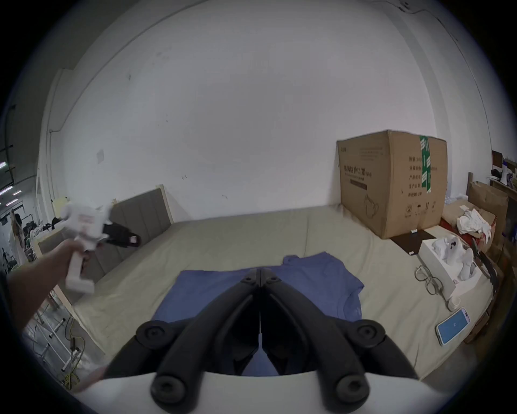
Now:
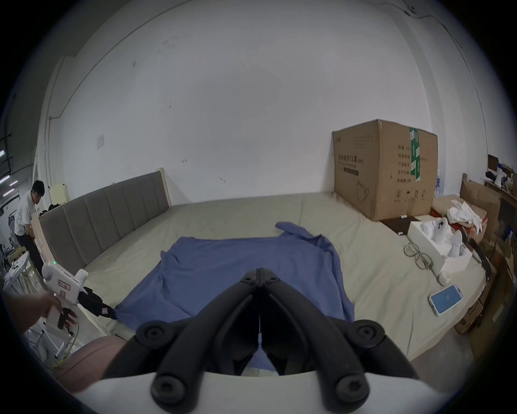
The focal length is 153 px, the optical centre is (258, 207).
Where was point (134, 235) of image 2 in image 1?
[136, 257]
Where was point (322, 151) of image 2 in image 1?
[327, 162]
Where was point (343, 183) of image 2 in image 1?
[350, 196]
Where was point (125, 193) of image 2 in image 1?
[125, 214]
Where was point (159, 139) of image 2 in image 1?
[157, 154]
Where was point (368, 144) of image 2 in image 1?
[377, 156]
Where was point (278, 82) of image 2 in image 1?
[278, 90]
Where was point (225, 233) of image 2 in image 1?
[228, 259]
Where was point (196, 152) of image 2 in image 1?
[195, 167]
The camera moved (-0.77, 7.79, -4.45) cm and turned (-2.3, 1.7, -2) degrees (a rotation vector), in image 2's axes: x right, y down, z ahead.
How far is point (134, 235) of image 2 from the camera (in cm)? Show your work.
Match in image 1: (136, 257)
Lens distortion: too large to triangulate
Depth by eye ~ 75.3 cm
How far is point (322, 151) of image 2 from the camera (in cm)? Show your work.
Match in image 1: (327, 162)
Lens distortion: too large to triangulate
Depth by eye ~ 109.1 cm
